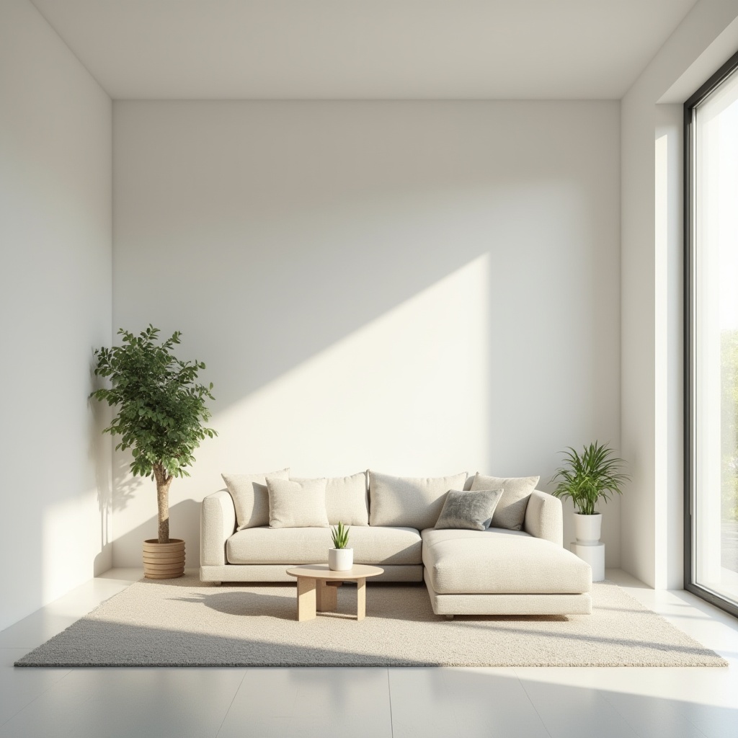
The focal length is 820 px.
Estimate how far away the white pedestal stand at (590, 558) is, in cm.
643.8
